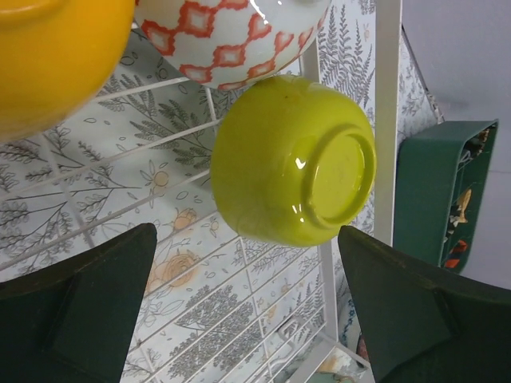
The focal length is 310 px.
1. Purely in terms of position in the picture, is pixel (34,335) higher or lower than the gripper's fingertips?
Lower.
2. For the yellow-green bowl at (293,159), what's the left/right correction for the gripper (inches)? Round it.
right by 1
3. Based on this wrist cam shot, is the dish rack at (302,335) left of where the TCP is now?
No.
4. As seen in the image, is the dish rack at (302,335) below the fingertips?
Yes.
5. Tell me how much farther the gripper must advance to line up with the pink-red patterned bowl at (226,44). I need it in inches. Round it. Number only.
2
